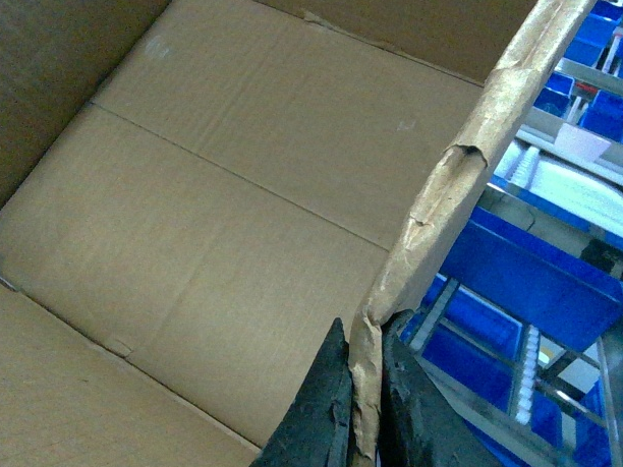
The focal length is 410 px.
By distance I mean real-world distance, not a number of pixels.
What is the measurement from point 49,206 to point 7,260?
0.152ft

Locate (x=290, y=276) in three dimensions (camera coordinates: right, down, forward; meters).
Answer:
(-0.014, 0.028, 0.270)

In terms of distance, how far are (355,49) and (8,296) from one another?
0.998 feet

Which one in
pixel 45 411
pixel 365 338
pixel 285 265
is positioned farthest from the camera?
pixel 285 265

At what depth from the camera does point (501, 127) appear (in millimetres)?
87

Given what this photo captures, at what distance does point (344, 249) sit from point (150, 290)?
13.2cm

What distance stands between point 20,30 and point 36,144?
79 mm

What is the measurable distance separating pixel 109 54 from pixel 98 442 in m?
0.279

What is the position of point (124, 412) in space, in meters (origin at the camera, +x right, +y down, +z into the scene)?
(-0.094, 0.091, 0.206)

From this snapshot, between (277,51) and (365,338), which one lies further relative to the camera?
(277,51)

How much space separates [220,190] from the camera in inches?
11.58

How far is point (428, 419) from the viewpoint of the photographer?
0.069 metres

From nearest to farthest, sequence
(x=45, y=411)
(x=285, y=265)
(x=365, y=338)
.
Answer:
(x=365, y=338)
(x=45, y=411)
(x=285, y=265)

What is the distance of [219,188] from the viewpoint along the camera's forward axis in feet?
0.967

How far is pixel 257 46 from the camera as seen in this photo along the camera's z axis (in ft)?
1.093

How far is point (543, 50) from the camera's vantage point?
0.094m

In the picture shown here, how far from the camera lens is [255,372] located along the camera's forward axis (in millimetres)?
253

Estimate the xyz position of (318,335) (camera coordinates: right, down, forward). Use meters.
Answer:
(0.004, 0.065, 0.259)

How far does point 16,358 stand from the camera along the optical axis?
0.675 ft

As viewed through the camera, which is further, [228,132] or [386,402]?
[228,132]

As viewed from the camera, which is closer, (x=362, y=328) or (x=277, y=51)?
(x=362, y=328)

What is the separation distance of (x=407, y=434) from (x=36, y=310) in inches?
11.06

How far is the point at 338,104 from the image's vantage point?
30.8 centimetres
